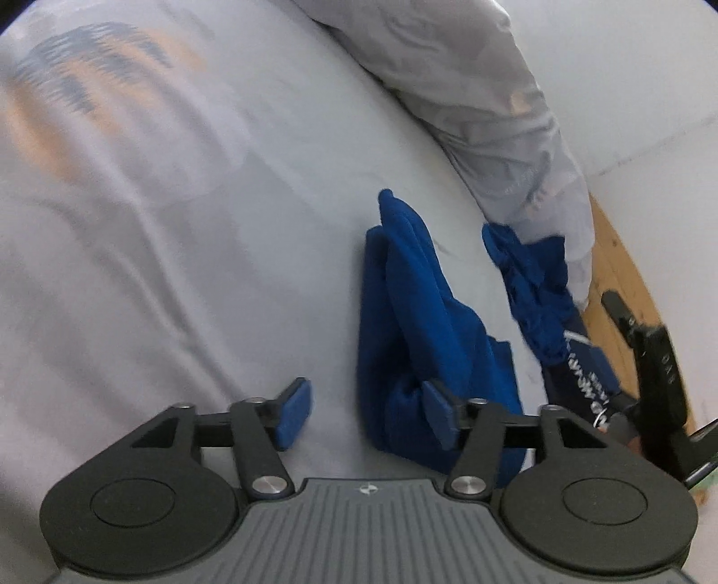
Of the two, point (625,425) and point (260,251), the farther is point (625,425).
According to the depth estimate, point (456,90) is 530 mm from the camera.
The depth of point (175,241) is 126 mm.
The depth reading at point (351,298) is 215 mm.
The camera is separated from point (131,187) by 112 mm.
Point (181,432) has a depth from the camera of 72 mm.
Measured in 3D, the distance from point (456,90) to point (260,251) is 575 mm.
